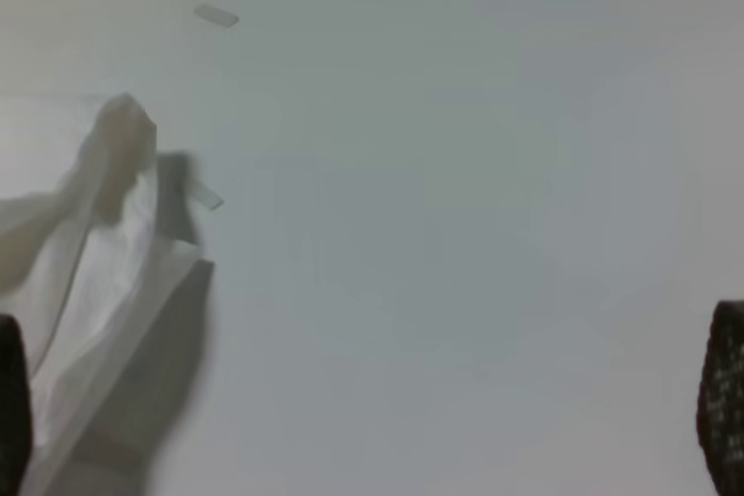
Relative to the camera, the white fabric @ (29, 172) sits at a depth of 40.0 centimeters.
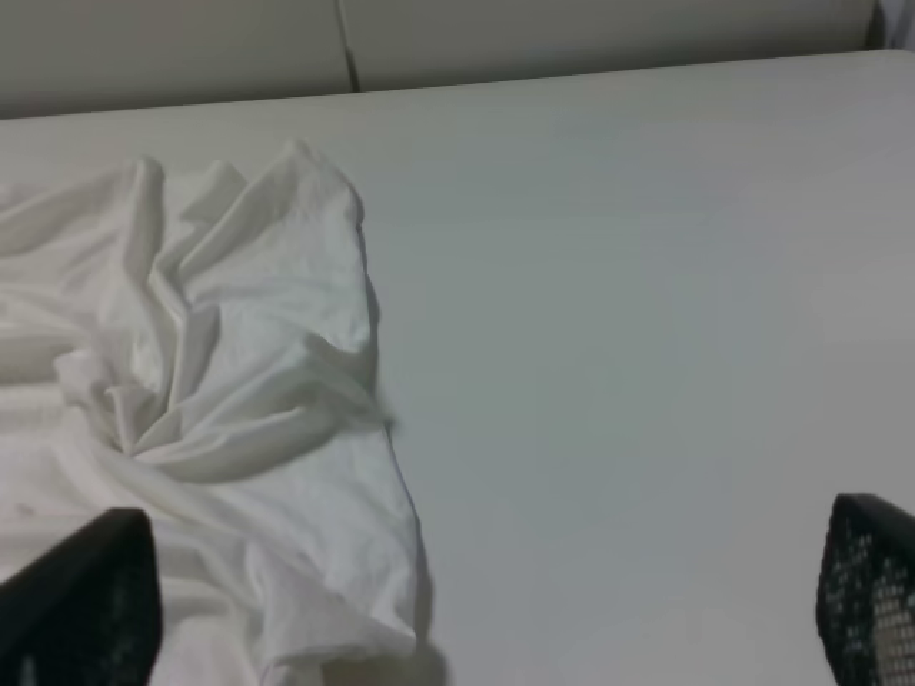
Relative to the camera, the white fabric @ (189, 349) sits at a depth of 47.5 centimeters.
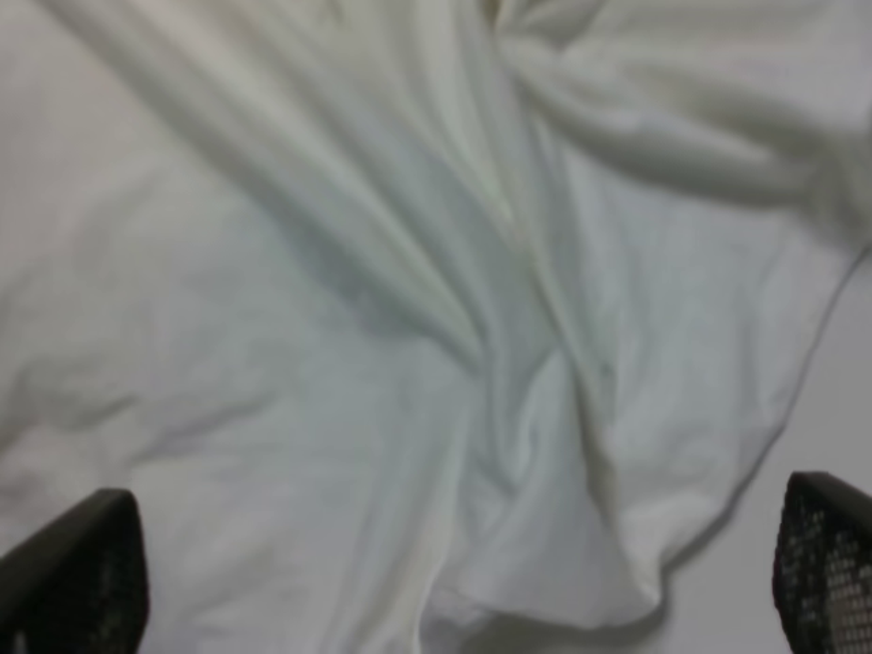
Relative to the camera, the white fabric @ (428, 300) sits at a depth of 27.8 centimeters.
